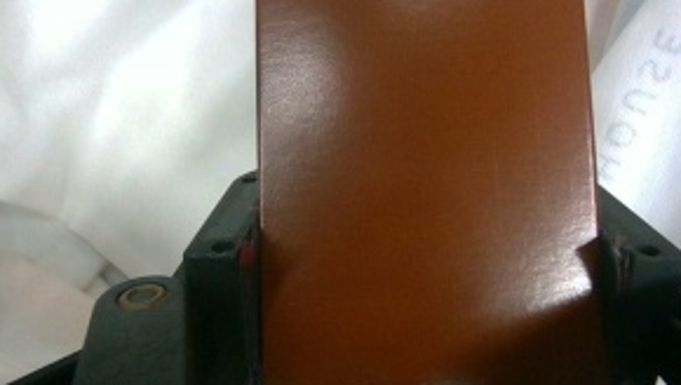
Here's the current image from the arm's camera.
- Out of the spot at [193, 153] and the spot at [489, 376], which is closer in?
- The spot at [489, 376]
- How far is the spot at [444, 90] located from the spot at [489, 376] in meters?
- 0.047 m
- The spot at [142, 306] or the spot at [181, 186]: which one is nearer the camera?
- The spot at [142, 306]
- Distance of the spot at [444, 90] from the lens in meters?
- 0.086 m
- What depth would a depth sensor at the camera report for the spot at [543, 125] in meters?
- 0.084 m
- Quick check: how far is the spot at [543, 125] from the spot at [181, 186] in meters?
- 0.178 m
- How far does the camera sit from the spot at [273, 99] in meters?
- 0.088 m
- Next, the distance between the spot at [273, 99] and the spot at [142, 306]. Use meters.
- 0.039 m
